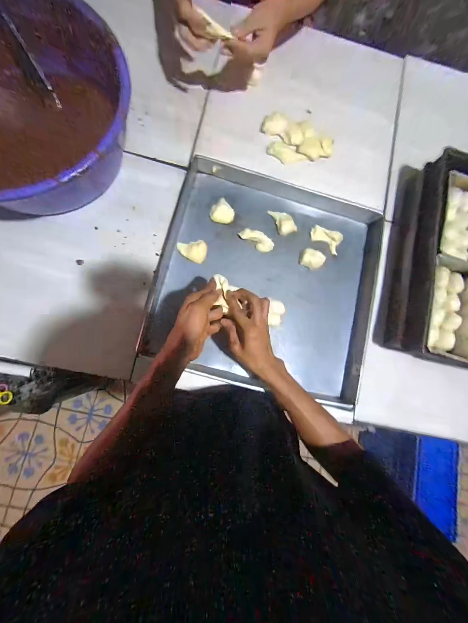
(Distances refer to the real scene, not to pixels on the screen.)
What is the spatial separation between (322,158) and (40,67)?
24.98 inches

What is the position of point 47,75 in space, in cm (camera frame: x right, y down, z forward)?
(-38.8, -49.0, 48.5)

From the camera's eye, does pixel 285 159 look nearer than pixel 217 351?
No

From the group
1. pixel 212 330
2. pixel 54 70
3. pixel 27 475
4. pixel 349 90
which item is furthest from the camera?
pixel 27 475

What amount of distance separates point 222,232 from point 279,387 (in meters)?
0.360

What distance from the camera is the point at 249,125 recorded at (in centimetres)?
65.6

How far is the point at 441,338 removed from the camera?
0.487 m

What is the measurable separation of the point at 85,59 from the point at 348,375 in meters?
0.878

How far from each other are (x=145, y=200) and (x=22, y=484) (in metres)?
1.597

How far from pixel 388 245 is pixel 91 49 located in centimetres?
78.5

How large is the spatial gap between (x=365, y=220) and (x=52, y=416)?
5.495 feet

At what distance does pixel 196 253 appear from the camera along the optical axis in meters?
0.514

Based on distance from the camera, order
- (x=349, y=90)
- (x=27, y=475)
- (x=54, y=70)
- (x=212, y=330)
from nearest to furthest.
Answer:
1. (x=212, y=330)
2. (x=54, y=70)
3. (x=349, y=90)
4. (x=27, y=475)

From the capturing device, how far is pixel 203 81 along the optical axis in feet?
1.982

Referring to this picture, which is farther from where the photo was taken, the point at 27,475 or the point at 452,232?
the point at 27,475

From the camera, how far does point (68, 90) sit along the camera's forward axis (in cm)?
51.3

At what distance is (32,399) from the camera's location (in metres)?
0.607

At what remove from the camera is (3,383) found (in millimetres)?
588

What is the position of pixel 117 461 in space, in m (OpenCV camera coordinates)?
(-0.179, 0.231, 0.359)

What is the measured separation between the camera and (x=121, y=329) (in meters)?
0.522

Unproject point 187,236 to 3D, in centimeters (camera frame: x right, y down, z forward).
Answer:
(-10.6, -17.0, 52.8)

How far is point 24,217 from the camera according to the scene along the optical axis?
19.43 inches

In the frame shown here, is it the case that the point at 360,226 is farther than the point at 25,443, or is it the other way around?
the point at 25,443
